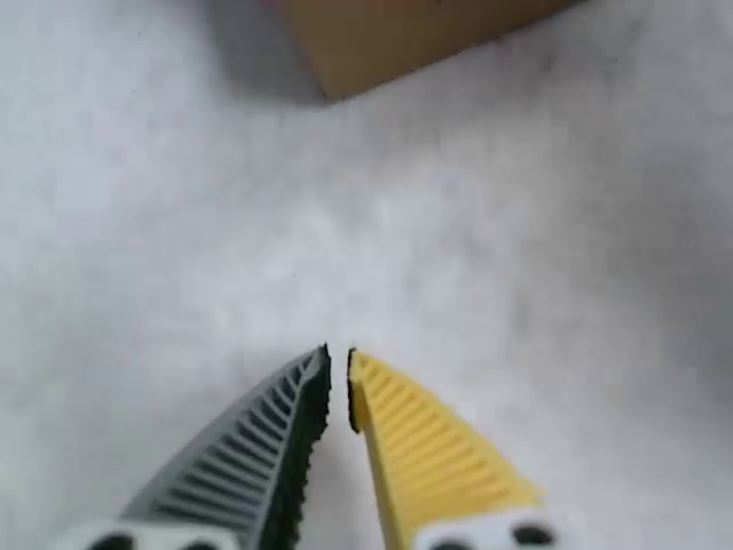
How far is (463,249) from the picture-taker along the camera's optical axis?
15.7 centimetres

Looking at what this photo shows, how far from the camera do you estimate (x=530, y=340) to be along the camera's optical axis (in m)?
0.15

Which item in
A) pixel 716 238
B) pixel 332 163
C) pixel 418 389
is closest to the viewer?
pixel 418 389

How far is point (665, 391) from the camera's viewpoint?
0.14 meters

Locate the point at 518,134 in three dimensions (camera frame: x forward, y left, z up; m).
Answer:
(0.162, -0.047, 0.045)

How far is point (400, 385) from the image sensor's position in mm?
115

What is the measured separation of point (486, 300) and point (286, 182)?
0.252 ft

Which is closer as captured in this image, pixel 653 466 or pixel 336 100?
pixel 653 466

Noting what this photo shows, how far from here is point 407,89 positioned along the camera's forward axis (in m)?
0.17

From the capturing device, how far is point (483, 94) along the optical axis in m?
0.17

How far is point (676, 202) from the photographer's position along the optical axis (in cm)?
14.8

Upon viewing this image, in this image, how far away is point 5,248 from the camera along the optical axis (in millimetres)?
191

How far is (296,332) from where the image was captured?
161mm

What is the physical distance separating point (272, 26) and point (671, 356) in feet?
0.56

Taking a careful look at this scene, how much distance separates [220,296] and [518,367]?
9.5 centimetres

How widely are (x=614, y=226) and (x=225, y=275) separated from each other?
0.397 feet

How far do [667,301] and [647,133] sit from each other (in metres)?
0.05

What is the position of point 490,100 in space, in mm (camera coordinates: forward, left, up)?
(167, -40, 57)

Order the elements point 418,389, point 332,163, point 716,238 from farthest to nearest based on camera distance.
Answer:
point 332,163 → point 716,238 → point 418,389

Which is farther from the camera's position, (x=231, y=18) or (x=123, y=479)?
(x=231, y=18)

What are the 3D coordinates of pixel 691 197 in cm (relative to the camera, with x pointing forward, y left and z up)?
(14.8, -9.2, 2.3)

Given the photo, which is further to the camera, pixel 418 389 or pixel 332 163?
pixel 332 163

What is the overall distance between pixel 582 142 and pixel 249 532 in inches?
5.51
